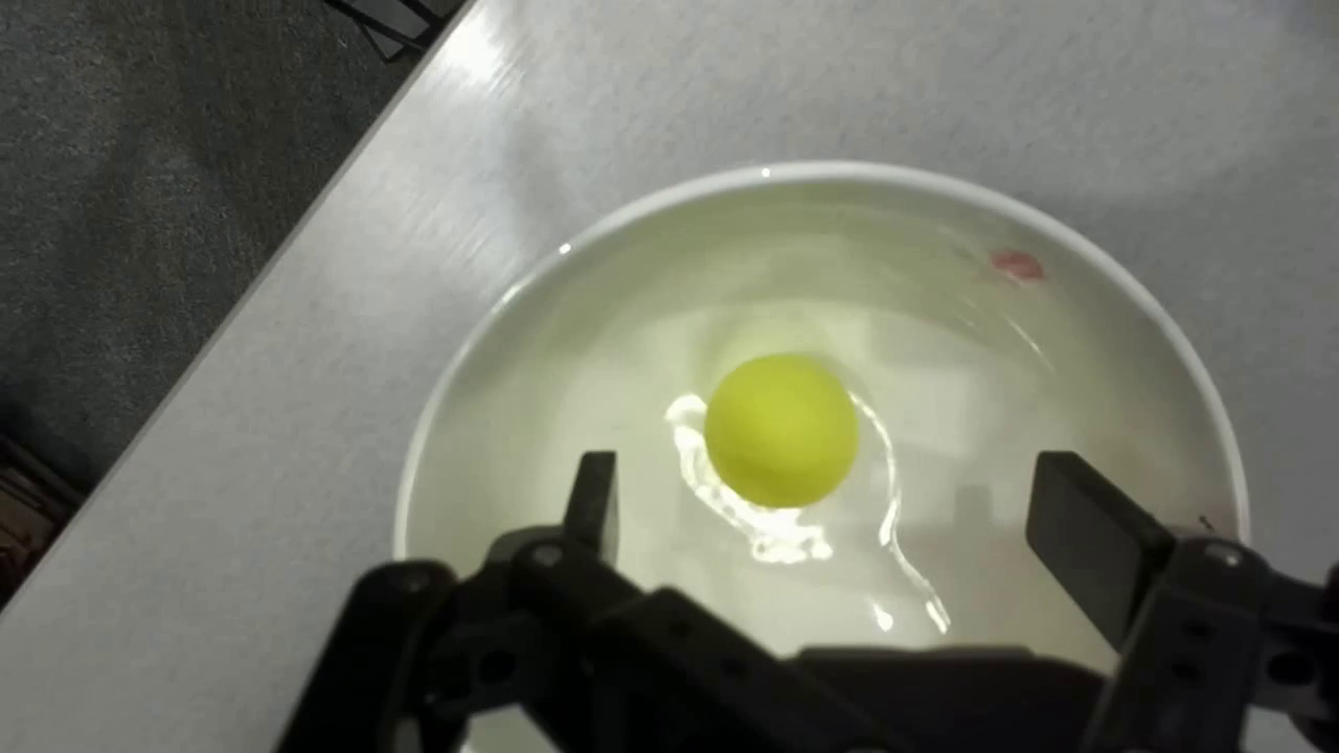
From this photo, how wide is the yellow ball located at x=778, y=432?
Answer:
3.8 centimeters.
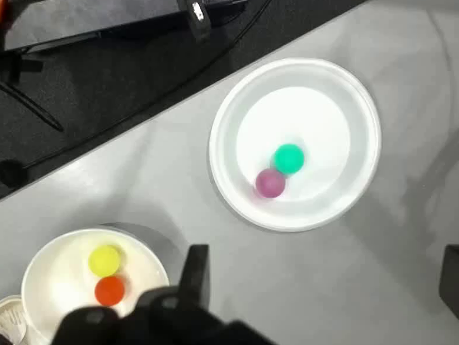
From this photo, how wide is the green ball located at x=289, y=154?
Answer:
3.9 centimeters.
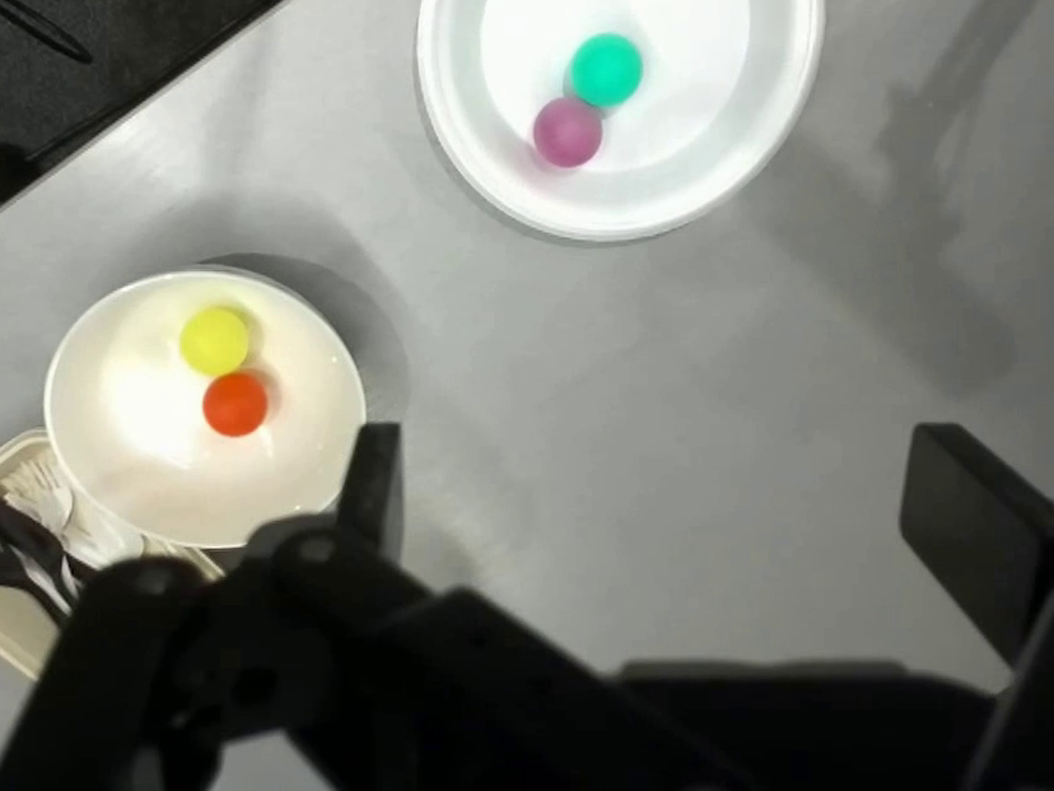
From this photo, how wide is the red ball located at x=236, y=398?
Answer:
3.8 centimeters.
